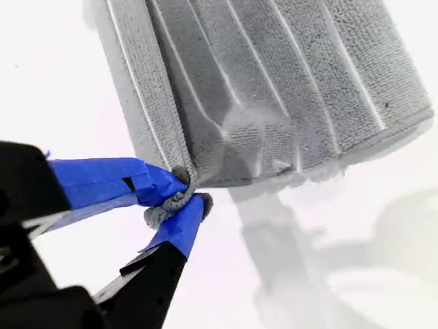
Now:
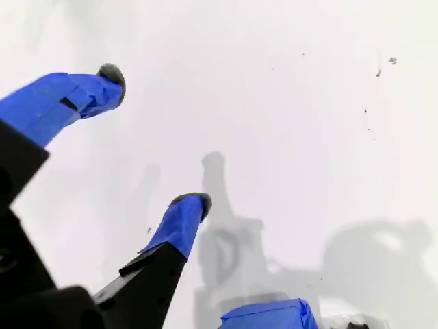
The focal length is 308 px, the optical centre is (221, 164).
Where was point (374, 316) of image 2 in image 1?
out of view
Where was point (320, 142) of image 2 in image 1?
out of view
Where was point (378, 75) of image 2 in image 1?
out of view
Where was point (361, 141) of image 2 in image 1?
out of view
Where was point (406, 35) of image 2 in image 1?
out of view
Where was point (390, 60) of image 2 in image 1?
out of view
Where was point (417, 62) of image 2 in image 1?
out of view
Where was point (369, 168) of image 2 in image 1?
out of view
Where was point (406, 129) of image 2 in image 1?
out of view
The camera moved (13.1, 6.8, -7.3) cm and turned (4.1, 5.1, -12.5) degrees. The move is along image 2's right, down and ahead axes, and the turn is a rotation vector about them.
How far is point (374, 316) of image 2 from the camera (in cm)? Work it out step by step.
Same point in image 1: out of view, so can't triangulate
Estimated depth ≈ 16.9 cm
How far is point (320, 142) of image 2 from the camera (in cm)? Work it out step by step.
Same point in image 1: out of view, so can't triangulate
Estimated depth ≈ 18.3 cm
